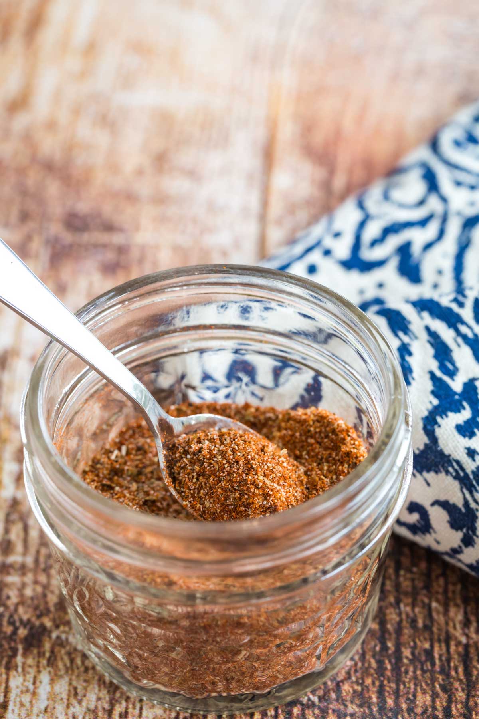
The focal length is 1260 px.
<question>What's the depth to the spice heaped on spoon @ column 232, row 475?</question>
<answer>Somewhere near 0.241 m.</answer>
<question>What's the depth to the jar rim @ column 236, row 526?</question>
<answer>Somewhere near 0.209 m.</answer>
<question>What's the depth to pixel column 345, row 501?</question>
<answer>Somewhere near 0.217 m.</answer>
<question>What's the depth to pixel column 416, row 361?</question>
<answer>Somewhere near 0.270 m.</answer>
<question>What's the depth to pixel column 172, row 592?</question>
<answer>Somewhere near 0.220 m.</answer>
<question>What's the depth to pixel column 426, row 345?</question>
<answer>Somewhere near 0.271 m.</answer>
